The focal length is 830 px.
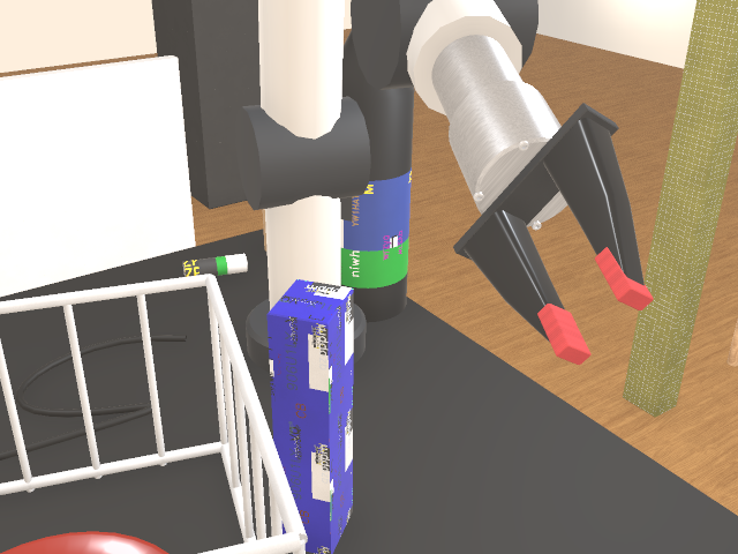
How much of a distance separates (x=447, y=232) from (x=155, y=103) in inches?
69.60

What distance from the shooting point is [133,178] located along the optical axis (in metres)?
1.32

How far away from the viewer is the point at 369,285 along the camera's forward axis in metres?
0.84

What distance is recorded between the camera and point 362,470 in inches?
25.75

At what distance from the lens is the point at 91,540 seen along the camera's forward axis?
0.56 metres

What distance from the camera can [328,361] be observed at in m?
0.50

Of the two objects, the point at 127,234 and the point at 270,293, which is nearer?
the point at 270,293

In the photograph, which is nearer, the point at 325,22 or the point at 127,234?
the point at 325,22

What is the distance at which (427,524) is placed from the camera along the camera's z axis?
603 millimetres

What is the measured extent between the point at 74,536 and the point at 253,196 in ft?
0.99

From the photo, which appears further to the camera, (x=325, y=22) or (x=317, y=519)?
(x=325, y=22)

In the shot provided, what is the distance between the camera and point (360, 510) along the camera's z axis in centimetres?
61.5

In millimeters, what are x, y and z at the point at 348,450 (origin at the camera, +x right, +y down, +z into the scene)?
(-14, 120, 576)

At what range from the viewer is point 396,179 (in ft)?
2.60

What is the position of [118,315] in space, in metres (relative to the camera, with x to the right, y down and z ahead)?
(-0.261, 0.040, 0.862)

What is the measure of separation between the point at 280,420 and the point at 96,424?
0.24 metres

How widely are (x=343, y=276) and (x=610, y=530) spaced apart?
14.25 inches
